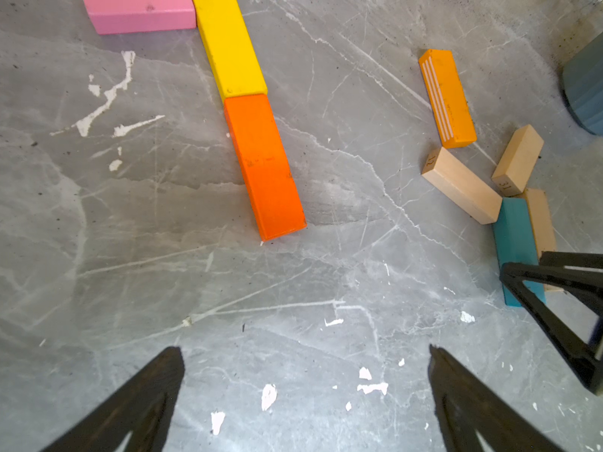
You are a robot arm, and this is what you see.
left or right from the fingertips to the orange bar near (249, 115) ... Left.
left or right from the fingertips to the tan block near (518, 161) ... Right.
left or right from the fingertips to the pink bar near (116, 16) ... Left.
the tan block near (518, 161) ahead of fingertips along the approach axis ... 17.7 cm.
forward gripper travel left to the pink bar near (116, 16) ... 12.4 cm.
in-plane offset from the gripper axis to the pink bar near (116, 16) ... 11.1 cm left; 12.1 cm up.
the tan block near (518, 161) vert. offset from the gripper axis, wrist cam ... 2.5 cm up.
